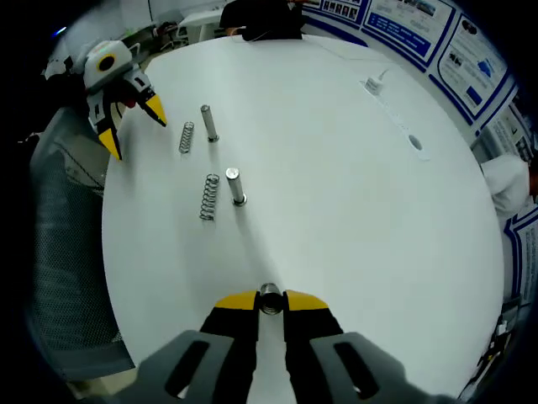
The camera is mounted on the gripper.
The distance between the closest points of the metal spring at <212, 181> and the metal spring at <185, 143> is 54 millimeters.
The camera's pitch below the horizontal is 68°.
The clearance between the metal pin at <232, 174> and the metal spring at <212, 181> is 21 millimeters.
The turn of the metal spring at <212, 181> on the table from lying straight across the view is 88°.
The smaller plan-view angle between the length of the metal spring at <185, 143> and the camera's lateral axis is 84°.
